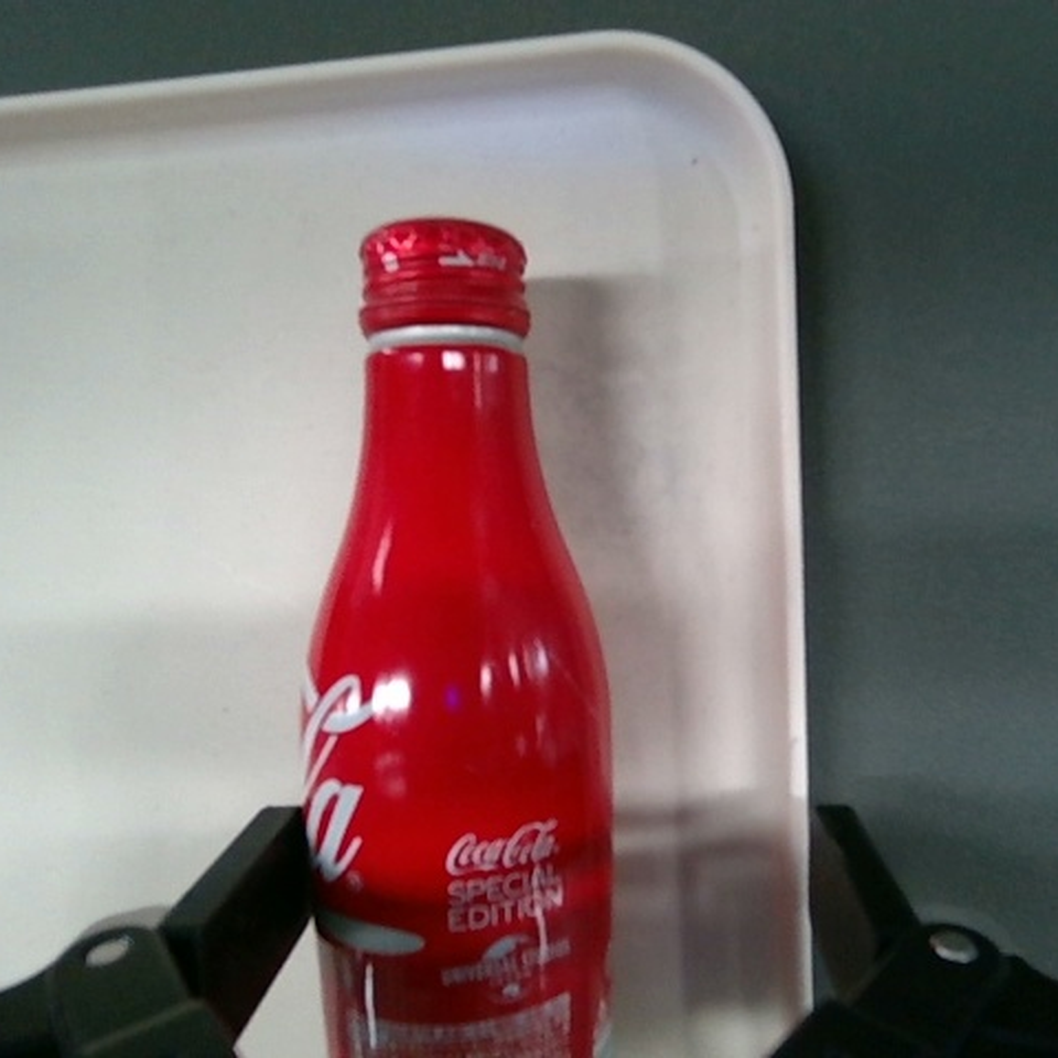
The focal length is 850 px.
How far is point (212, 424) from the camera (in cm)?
18.1
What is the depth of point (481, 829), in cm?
12.6
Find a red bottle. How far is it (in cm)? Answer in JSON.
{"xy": [457, 730], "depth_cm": 12.6}
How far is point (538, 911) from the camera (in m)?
0.13
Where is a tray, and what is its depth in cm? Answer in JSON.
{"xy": [155, 331], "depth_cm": 18.2}
